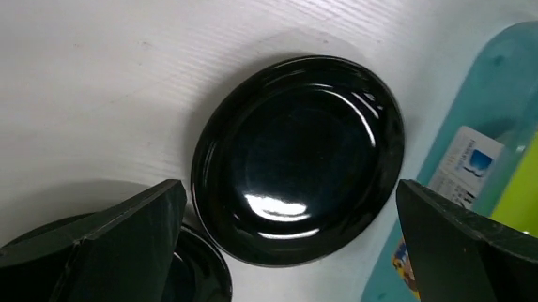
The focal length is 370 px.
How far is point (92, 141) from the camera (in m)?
0.192
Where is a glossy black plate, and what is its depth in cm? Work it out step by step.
Pixel: (297, 162)
Edge pixels: (215, 242), (379, 79)
Apparent span = sqrt((379 - 215)^2 + (242 - 79)^2) = 231 px
True span ≈ 14.4 cm
Distance = focal length * true span / apparent span = 370 * 14.4 / 231 = 23.1 cm
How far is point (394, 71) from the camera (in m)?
0.255
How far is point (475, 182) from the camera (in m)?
0.232
